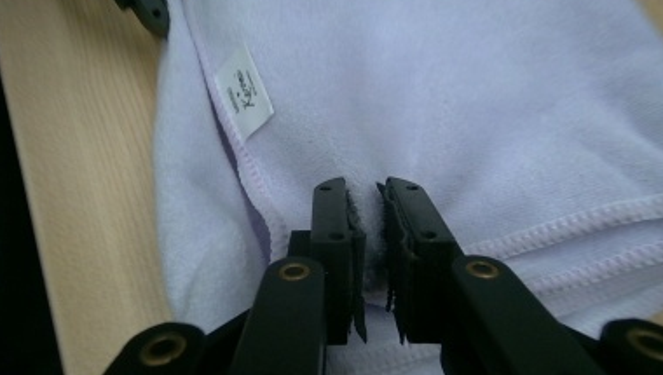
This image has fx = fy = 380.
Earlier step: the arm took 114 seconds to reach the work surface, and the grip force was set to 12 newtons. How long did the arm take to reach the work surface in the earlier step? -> The arm took 114 seconds to reach the work surface.
Who's farther from the camera here, the surface at x=307, y=267 or the towel at x=454, y=86? Use a full sentence. -> Between the surface at x=307, y=267 and the towel at x=454, y=86, the greater distance from the camera belongs to the towel at x=454, y=86.
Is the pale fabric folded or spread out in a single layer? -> The pale fabric is folded.
How far into the scene is the surface at x=621, y=196, counting from the camera? Tell me briefly. -> The surface at x=621, y=196 is at a depth of 16.3cm.
how far away is the surface at x=274, y=61 from the camera in this shot
Tell me briefly. -> The surface at x=274, y=61 sits 16.8cm from the camera.
Quick one: depth of the white label at x=246, y=93? Use a full sentence. -> In camera coordinates, the white label at x=246, y=93 has a depth of 16.6cm.
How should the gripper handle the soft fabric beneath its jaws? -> Grip gently, without snagging it.
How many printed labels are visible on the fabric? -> One printed label is visible on the fabric.
